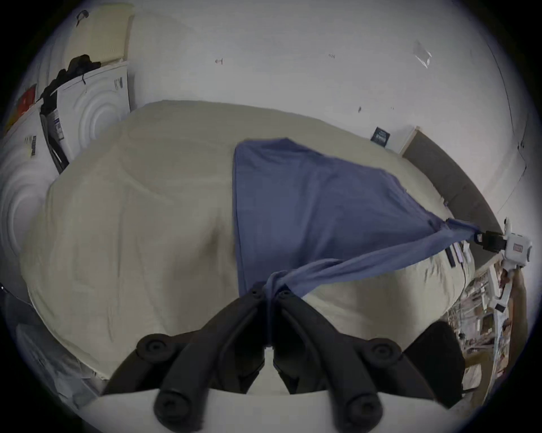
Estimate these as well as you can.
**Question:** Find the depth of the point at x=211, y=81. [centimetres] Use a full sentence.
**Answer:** The depth of the point at x=211, y=81 is 70.4 centimetres.

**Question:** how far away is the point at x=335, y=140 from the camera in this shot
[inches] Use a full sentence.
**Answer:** From where the picture was taken, the point at x=335, y=140 is about 26.5 inches away.

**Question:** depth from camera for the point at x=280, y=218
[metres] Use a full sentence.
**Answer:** The distance from the camera to the point at x=280, y=218 is 0.273 metres.

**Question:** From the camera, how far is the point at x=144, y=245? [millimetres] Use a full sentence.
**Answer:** In this image, the depth of the point at x=144, y=245 is roughly 194 millimetres.

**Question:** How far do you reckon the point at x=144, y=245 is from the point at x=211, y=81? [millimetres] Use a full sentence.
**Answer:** The 3D distance between the point at x=144, y=245 and the point at x=211, y=81 comes to 1030 millimetres.

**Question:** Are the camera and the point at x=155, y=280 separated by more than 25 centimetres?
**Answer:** Nope.

